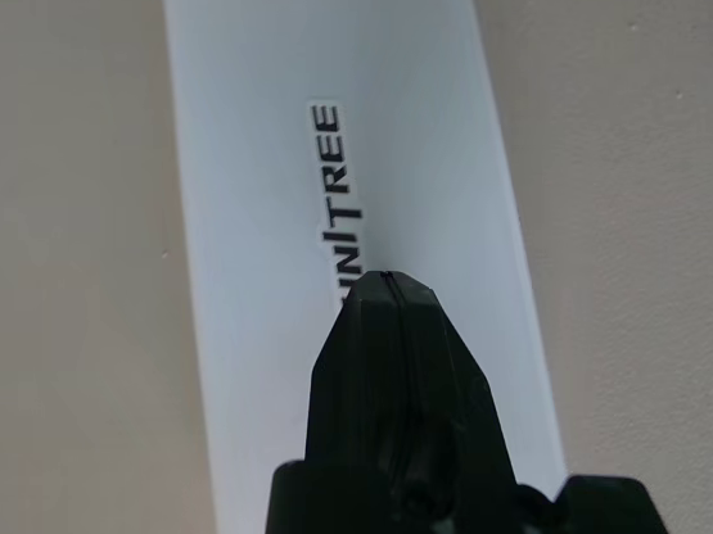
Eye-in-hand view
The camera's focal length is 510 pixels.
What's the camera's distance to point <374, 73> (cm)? Roughly 14.3cm
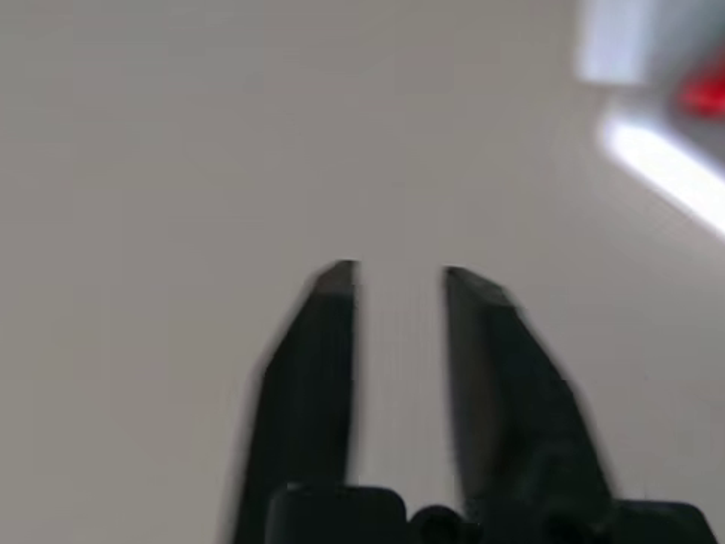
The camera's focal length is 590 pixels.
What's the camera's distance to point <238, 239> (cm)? Roughly 19.7cm
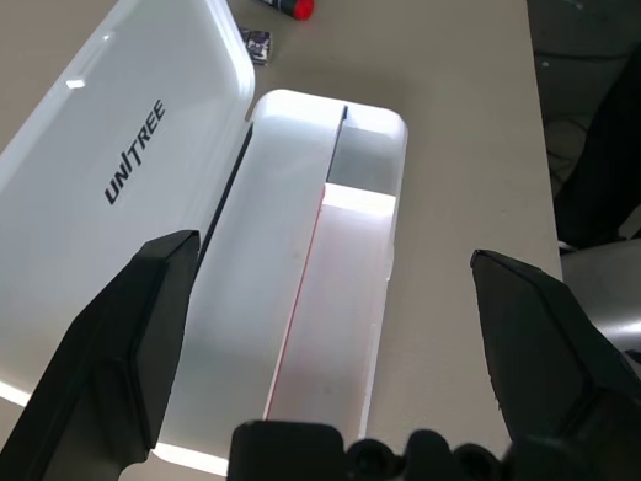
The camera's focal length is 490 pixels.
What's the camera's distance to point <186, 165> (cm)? Roughly 22.1cm
